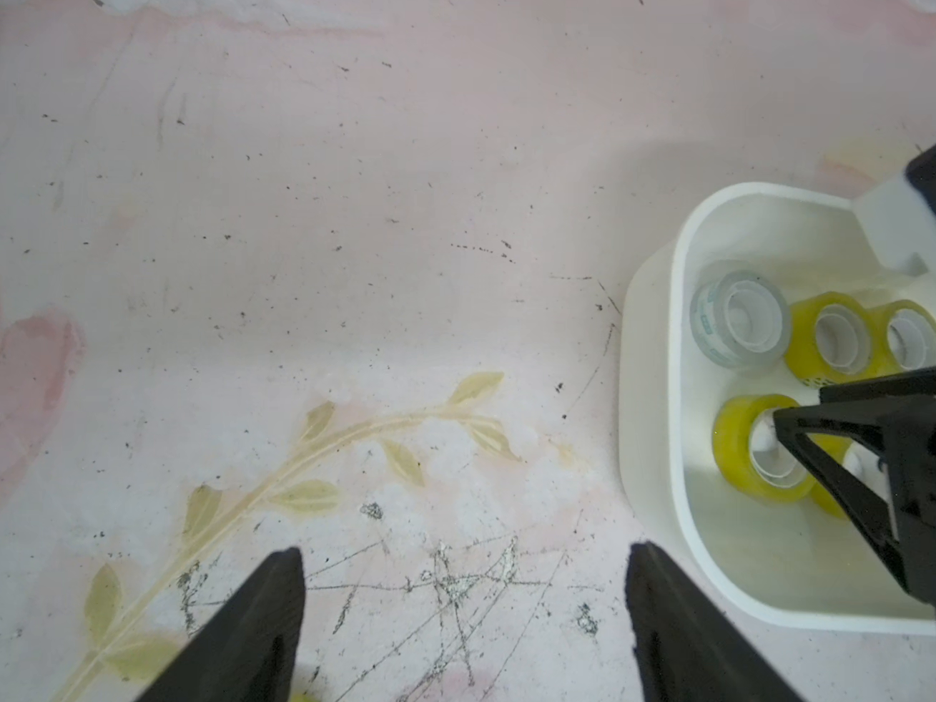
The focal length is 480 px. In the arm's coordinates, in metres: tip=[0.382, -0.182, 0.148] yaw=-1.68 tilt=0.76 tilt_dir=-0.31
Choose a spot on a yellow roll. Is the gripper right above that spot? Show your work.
Yellow roll: at (757, 465)
Where the gripper would land: (411, 502)
Error right in the picture ≈ 0.173 m
Error up in the picture ≈ 0.014 m
Picture right, in the arm's axes = (cos(yaw), sin(yaw)) = (cos(-1.68), sin(-1.68)) = (-0.109, -0.994)
Picture up, in the arm's axes = (-sin(yaw), cos(yaw)) = (0.994, -0.109)
Move = error right × picture right + error up × picture up = 0.173 × (-0.109, -0.994) + 0.014 × (0.994, -0.109) = (-0.005, -0.173) m
New position = tip + move = (0.382, -0.182) + (-0.005, -0.173) = (0.377, -0.355) m
Distance to move = √((-0.005)² + (-0.173)²) = 0.173 m
Lined up (within 0.02 m)? 0.173 ≥ 0.02, so no
